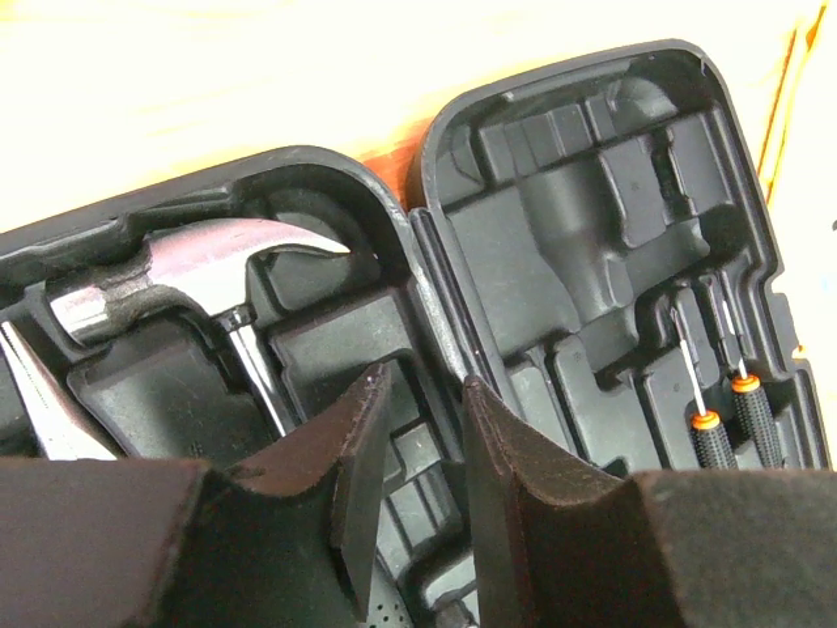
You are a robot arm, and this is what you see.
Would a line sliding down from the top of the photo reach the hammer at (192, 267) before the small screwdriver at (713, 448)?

Yes.

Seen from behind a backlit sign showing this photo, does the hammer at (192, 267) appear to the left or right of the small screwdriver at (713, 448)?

Right.

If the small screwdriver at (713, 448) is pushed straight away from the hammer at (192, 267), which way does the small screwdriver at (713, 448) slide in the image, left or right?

Right.

